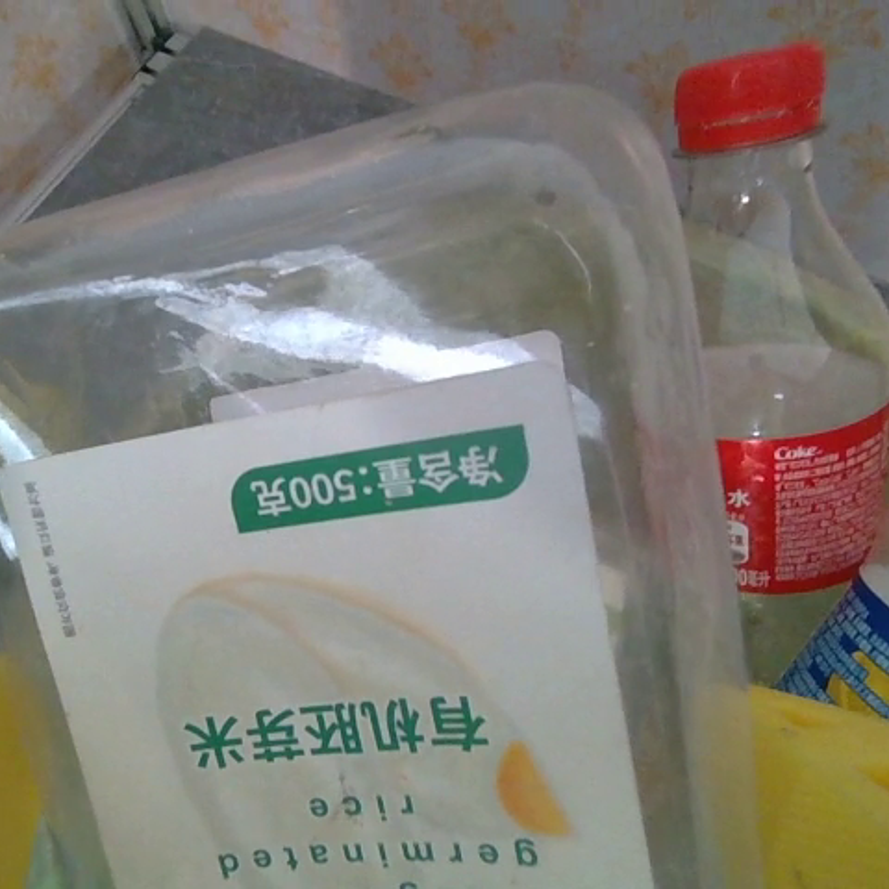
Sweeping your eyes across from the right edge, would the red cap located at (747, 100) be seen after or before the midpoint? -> before
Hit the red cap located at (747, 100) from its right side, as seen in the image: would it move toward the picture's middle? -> yes
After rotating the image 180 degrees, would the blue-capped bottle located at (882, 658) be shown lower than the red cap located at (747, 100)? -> no
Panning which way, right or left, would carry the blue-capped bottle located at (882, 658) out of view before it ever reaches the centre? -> left
